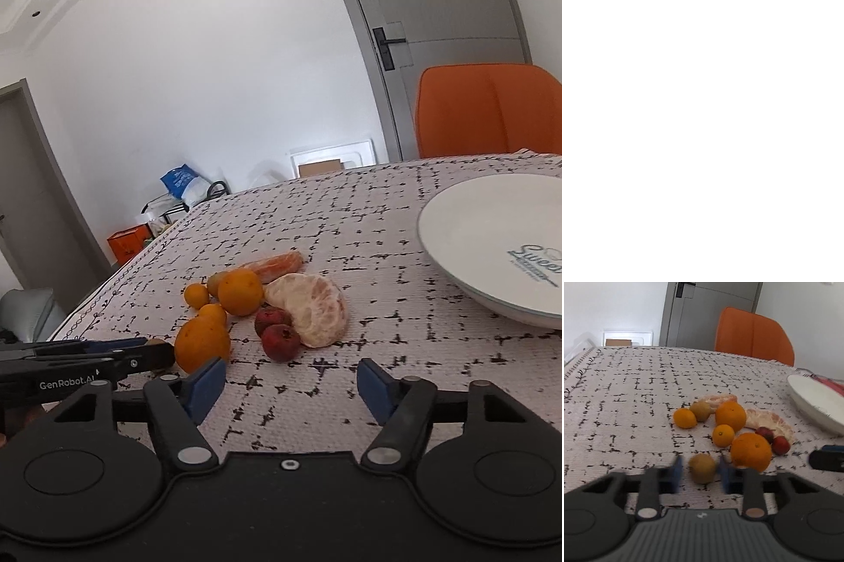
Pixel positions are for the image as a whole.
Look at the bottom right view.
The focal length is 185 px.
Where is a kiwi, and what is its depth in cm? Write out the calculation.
Pixel: (703, 468)
Endpoints: (702, 453), (702, 484)
Span in the image = 484 − 453 = 31 px
True span ≈ 2.8 cm
Depth = focal length × true span ÷ span in the image = 185 × 2.8 ÷ 31 = 16.7 cm
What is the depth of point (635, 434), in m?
0.19
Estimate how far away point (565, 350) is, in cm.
131.4
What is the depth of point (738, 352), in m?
0.77
